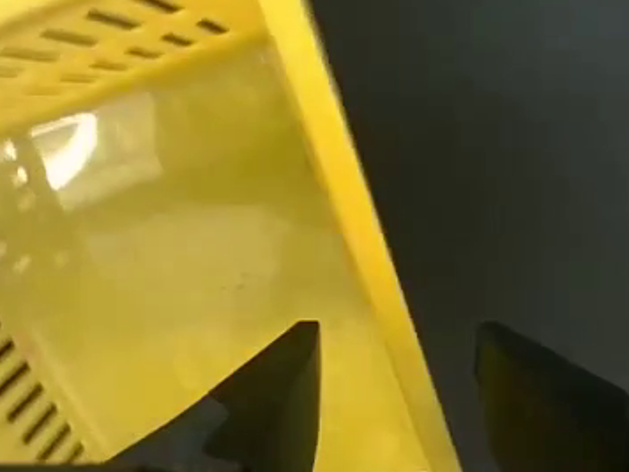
Operator: how far left-right is the yellow basket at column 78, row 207 relative to the hand
Robot: left by 7.9 centimetres
Operator: How far forward along the tool axis does the yellow basket sit relative to the gripper's fingertips?
Robot: approximately 4.3 centimetres
